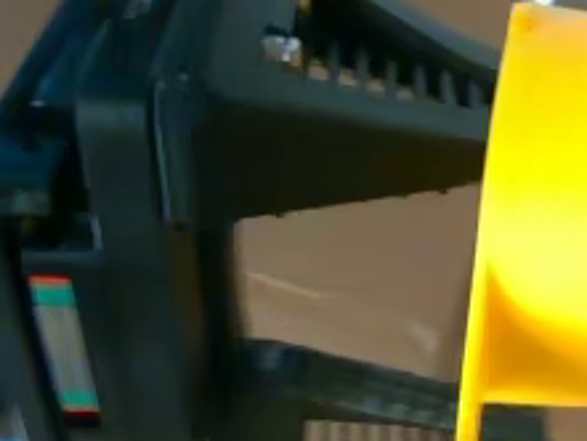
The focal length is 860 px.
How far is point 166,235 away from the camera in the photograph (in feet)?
0.410

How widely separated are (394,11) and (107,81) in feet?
0.171

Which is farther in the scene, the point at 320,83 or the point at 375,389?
the point at 375,389

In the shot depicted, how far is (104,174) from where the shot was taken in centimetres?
11.9

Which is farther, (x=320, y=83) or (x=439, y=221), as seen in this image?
(x=439, y=221)

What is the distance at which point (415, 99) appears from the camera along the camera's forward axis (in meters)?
0.127

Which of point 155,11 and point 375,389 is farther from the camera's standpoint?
point 375,389

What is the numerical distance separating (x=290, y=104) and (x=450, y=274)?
0.838m

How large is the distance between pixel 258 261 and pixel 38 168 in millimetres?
795

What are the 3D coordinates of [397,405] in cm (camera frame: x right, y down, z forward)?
(2.5, 4.4, 20.8)

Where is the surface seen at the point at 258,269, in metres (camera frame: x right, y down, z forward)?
(-0.031, 0.050, 0.915)

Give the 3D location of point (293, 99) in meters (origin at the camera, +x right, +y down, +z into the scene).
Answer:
(0.000, -0.016, 0.117)

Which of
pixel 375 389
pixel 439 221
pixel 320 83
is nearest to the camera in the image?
pixel 320 83

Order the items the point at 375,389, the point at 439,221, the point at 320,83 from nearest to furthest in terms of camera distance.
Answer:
the point at 320,83 < the point at 375,389 < the point at 439,221

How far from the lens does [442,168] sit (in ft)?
0.415

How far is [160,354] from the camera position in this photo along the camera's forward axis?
138 mm

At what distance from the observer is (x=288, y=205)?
12.5 centimetres

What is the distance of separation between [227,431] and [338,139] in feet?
0.338

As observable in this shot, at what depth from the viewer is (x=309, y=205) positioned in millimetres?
126

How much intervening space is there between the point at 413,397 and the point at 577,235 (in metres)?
0.126

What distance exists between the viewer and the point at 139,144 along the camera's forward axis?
116 millimetres

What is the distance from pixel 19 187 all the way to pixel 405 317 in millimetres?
822

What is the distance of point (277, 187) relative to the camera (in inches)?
4.84
